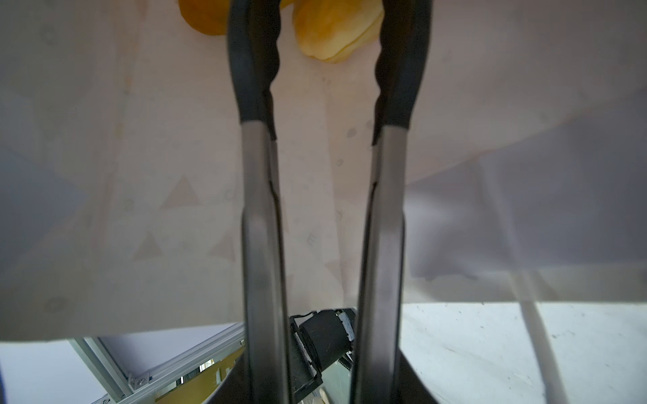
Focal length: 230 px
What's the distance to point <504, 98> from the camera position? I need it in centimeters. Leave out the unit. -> 11.3
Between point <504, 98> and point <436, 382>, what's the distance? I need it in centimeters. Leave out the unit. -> 23.3
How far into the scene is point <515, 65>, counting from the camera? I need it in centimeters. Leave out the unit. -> 10.5
